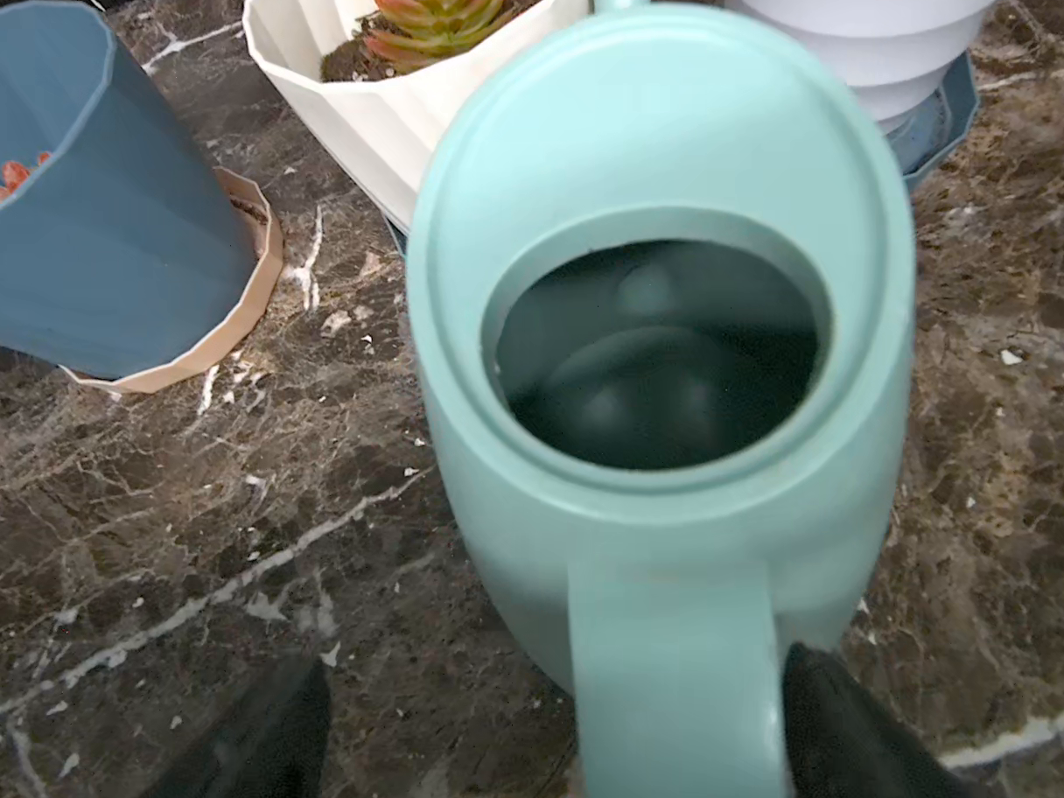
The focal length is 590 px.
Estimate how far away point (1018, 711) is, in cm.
18.8
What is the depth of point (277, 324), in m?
0.316
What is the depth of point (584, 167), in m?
0.110
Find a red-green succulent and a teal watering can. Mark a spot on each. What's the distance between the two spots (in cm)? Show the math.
Red-green succulent: at (447, 13), depth ≈ 24.3 cm
Teal watering can: at (610, 170), depth ≈ 11.0 cm
Difference in the image plane ≈ 11.1 cm
Depth difference = 24.3 - 11.0 = 13.3 cm
Distance = √(difference in the image plane² + depth difference²) = √(11.1² + 13.3²) = 17.3 cm
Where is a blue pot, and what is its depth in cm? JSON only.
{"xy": [103, 268], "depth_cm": 23.7}
